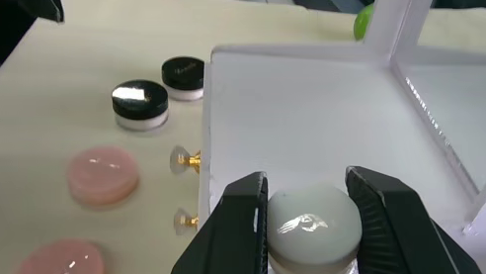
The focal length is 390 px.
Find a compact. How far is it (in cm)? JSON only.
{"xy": [139, 101], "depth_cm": 36.8}
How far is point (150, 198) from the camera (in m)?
0.310
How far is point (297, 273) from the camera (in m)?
0.083
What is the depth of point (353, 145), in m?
0.208
